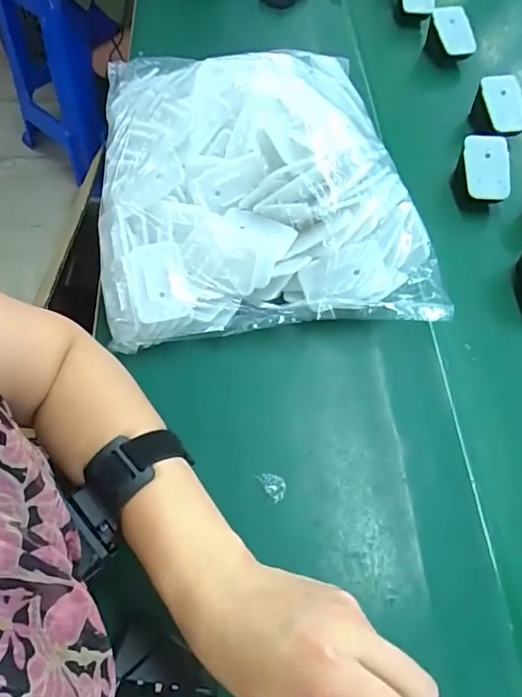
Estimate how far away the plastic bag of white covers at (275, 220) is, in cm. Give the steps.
Edge pixels: (98, 238), (429, 238)
Real size ≈ 31.2 cm
Size in pixels = 429 - 98 = 331 px
Focal length ≈ 510 px
Distance from the camera = focal length * real size / size in pixels = 510 * 31.2 / 331 = 48.1 cm
